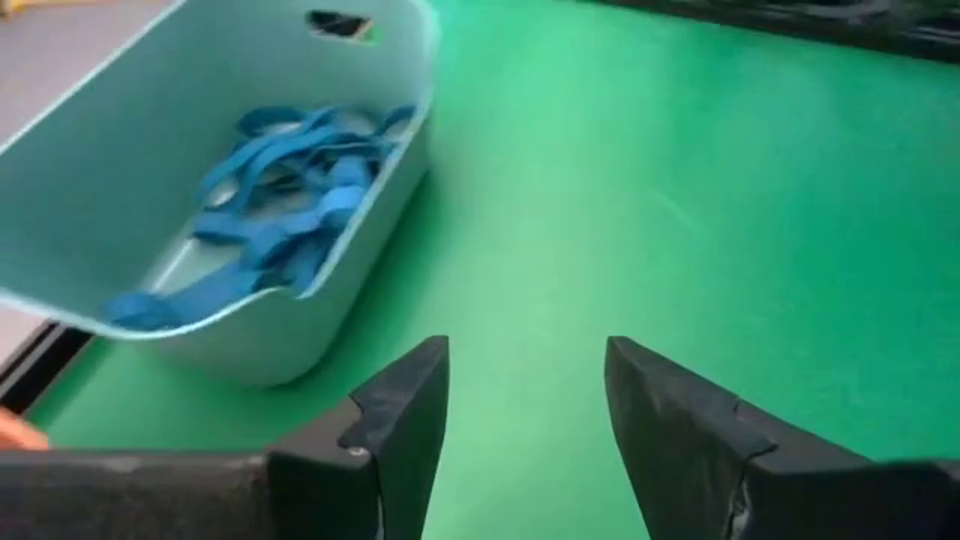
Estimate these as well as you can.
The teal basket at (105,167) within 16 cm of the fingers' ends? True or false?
false
